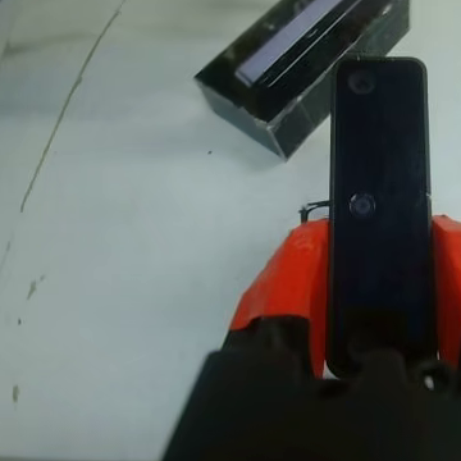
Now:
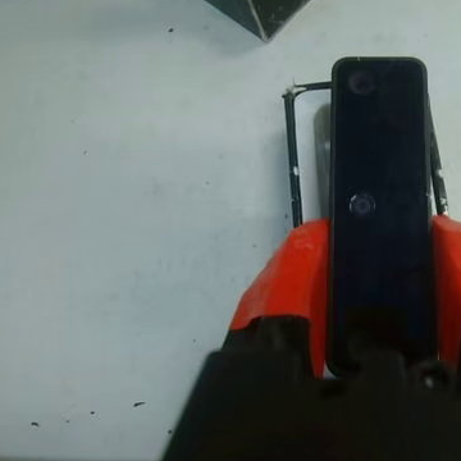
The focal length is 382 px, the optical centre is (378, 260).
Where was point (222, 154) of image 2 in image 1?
[250, 251]
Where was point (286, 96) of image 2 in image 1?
[301, 212]
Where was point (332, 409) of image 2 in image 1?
on the gripper
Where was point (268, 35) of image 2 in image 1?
[286, 155]
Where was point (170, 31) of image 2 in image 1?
[207, 153]
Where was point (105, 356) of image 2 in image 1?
[155, 422]
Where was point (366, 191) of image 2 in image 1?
moved
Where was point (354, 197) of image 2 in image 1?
moved
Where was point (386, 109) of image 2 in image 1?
moved
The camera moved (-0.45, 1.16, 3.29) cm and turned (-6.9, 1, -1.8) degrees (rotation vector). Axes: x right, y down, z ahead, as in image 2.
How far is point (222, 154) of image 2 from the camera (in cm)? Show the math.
Match in image 1: (250, 251)
Lens distortion: small
Corrected for the turn = (250, 251) rotated by (6.9, -1, 1.8) degrees = (242, 200)
Parallax in y = 200 - 154 = 46 px
Pixels from centre = 200 - 260 = -60 px
Depth = (focal length * move down - pixels from centre * move ahead) / parallax = (382 * 1.16 - (-60) * 3.29) / 46 = (443.12 - (-197.4)) / 46 = 640.52 / 46 = 13.9 cm
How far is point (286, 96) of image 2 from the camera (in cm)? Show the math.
Match in image 1: (301, 212)
Lens distortion: small
Corrected for the turn = (301, 212) rotated by (6.9, -1, 1.8) degrees = (294, 161)
Parallax in y = 161 - 96 = 65 px
Pixels from centre = 161 - 260 = -99 px
Depth = (focal length * move down - pixels from centre * move ahead) / parallax = (382 * 1.16 - (-99) * 3.29) / 65 = (443.12 - (-325.71)) / 65 = 768.83 / 65 = 11.8 cm
